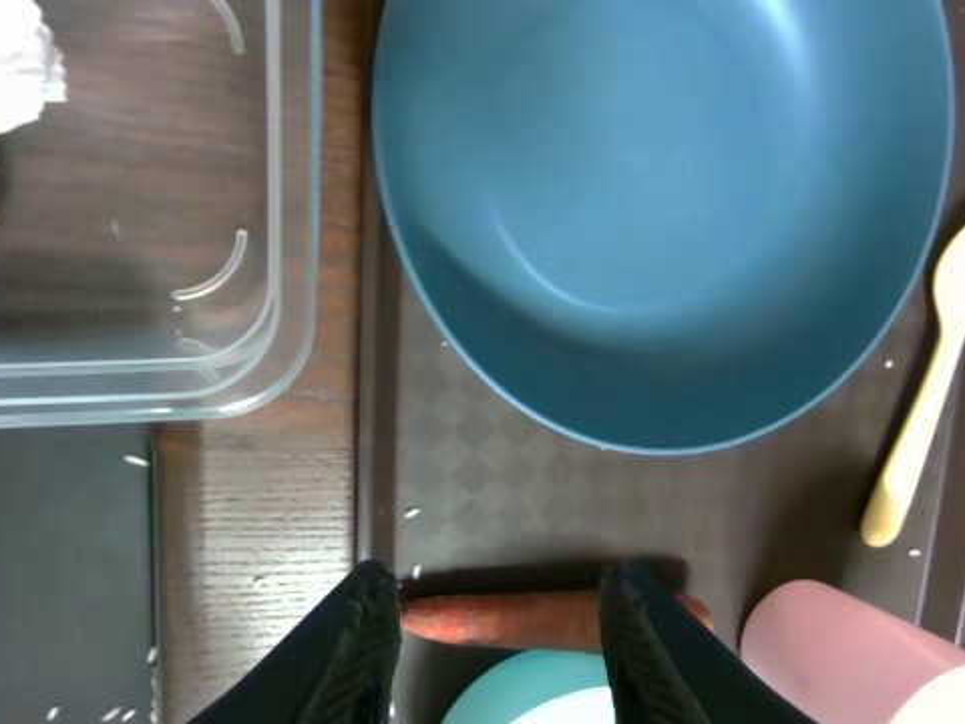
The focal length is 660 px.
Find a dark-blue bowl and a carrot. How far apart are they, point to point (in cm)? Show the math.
Dark-blue bowl: pixel (664, 161), depth: about 24.8 cm
Carrot: pixel (491, 620), depth: about 24.4 cm
Difference in the image plane: about 18.5 cm
Depth difference = 24.8 - 24.4 = 0.4 cm
Straight-line distance = sqrt(difference in the image plane^2 + depth difference^2) = sqrt(18.5^2 + 0.4^2) = 18.5 cm
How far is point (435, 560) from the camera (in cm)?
25.0
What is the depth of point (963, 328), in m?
0.29
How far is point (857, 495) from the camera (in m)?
0.31
